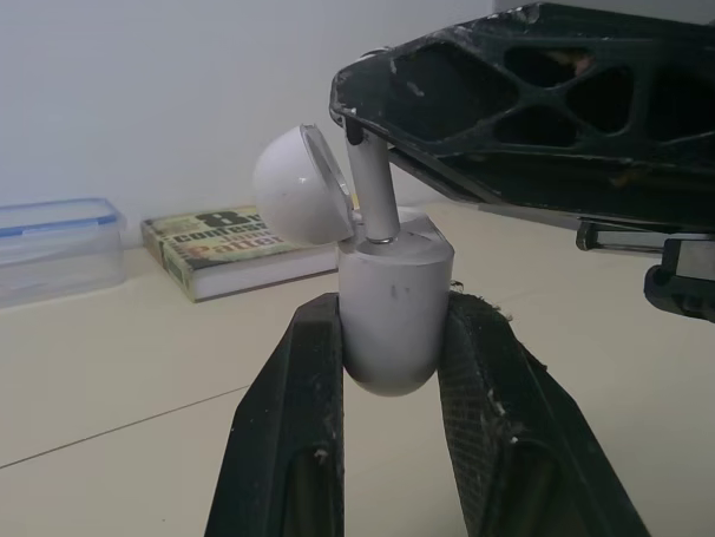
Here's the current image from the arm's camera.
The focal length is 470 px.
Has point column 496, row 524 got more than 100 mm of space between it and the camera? no
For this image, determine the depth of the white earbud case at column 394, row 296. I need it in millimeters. Close to 78 mm.
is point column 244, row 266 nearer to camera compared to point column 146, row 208 yes
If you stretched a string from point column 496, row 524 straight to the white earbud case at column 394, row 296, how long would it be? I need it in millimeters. I'd say 36 mm.
